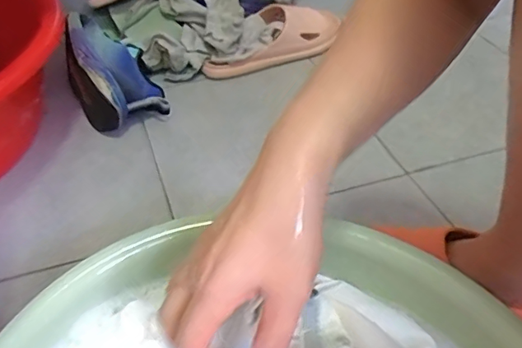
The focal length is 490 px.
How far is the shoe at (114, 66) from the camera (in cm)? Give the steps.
Opposite edges: (70, 12), (126, 120)
Physical size across the view ≈ 18.4 cm
Size in pixels = √((126 - 70)² + (120 - 12)²) = 122 px
Depth = focal length · physical size / size in pixels = 490 · 18.4 / 122 = 73.9 cm
